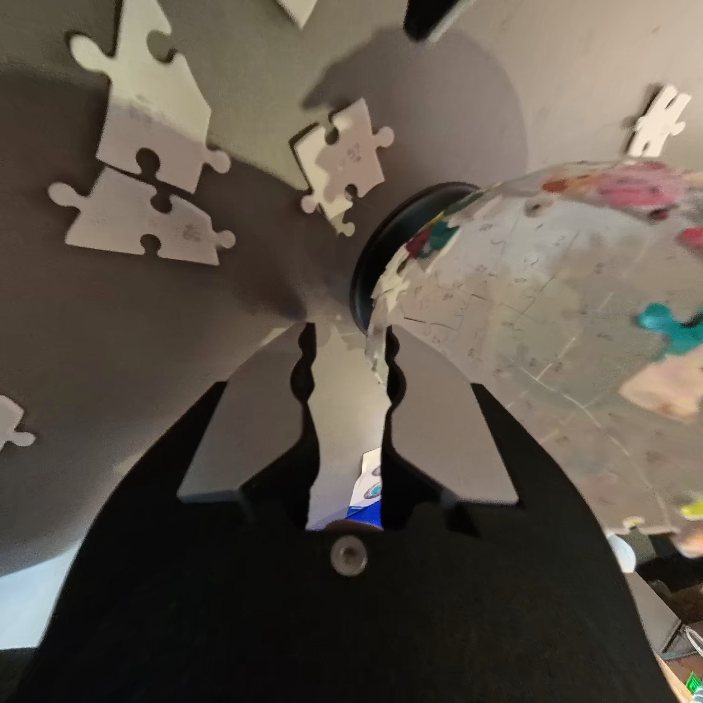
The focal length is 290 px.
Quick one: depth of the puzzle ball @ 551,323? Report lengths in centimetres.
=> ~6.5 centimetres
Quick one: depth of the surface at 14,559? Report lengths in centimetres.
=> ~16.7 centimetres
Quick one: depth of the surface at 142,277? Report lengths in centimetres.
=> ~10.3 centimetres
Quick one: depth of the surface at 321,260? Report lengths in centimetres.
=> ~12.7 centimetres
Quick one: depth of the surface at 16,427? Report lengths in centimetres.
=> ~11.8 centimetres
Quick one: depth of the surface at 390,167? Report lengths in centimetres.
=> ~11.4 centimetres
